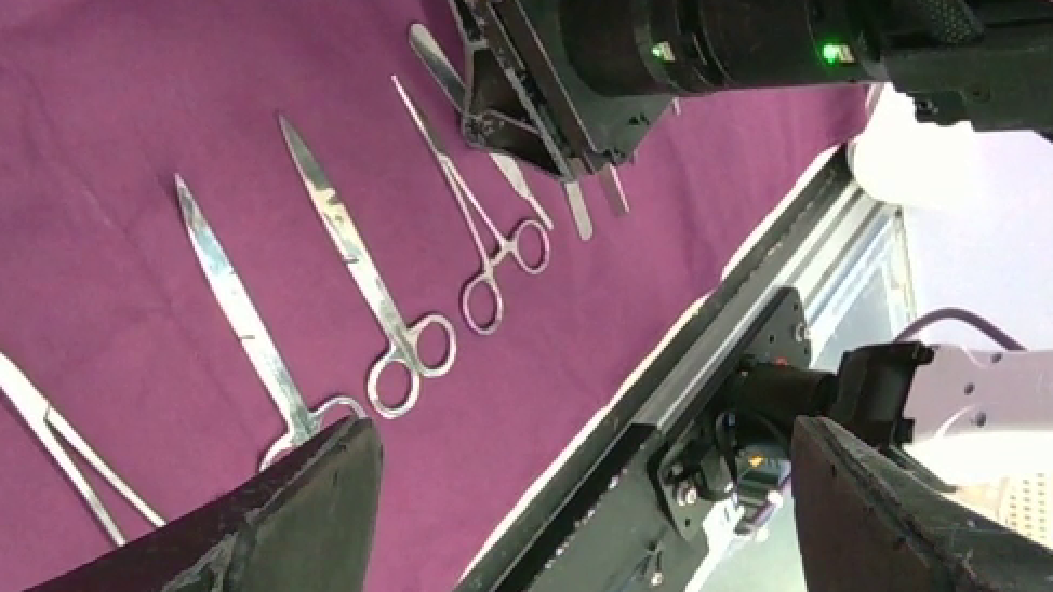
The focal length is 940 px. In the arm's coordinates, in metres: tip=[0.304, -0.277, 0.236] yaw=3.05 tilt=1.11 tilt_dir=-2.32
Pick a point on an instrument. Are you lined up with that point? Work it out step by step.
Instrument: pixel (42, 418)
Spot straight below the gripper: (37, 326)
Error right in the picture: about 0.000 m
Error up in the picture: about -0.028 m
Picture right, in the arm's axes = (cos(yaw), sin(yaw)) = (cos(3.05), sin(3.05)) = (-0.996, 0.091)
Picture up, in the arm's axes = (-sin(yaw), cos(yaw)) = (-0.091, -0.996)
Move = error right * picture right + error up * picture up = 0.000 * (-0.996, 0.091) + (-0.028) * (-0.091, -0.996) = (0.003, 0.028) m
New position = tip + move = (0.304, -0.277) + (0.003, 0.028) = (0.307, -0.249) m
Length of the move = sqrt(0.003^2 + 0.028^2) = 0.028 m
Lined up (within 0.02 m)? 0.028 >= 0.02, so no
